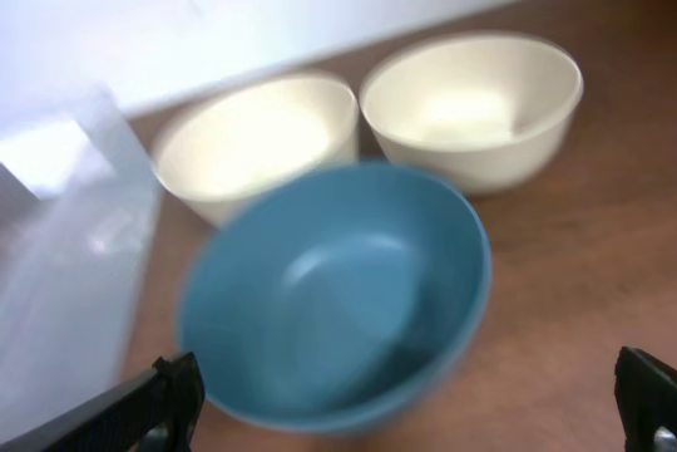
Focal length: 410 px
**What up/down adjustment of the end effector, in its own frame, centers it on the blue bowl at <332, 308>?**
3.7 in down

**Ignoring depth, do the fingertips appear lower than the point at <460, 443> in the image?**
no

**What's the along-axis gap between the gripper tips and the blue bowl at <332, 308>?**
6.1 in

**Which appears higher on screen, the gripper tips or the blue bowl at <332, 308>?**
the blue bowl at <332, 308>

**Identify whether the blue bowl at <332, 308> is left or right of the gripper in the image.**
left

